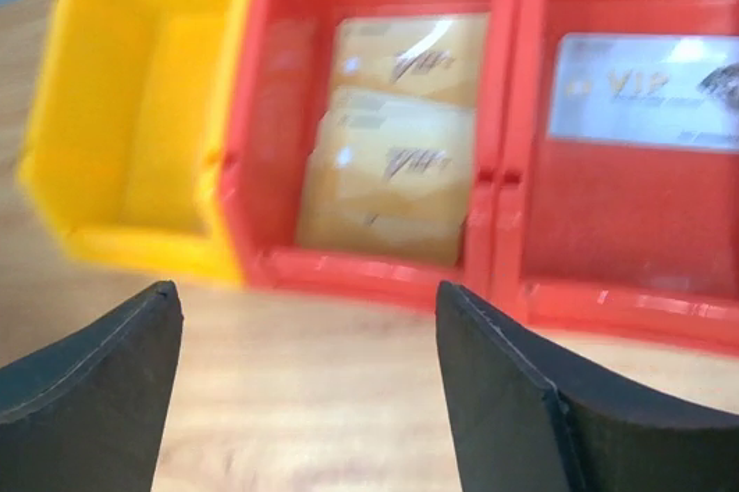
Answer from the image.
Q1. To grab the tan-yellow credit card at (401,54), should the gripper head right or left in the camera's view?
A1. Right

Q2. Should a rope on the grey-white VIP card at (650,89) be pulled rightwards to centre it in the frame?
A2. No

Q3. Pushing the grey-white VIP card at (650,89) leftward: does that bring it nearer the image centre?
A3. Yes

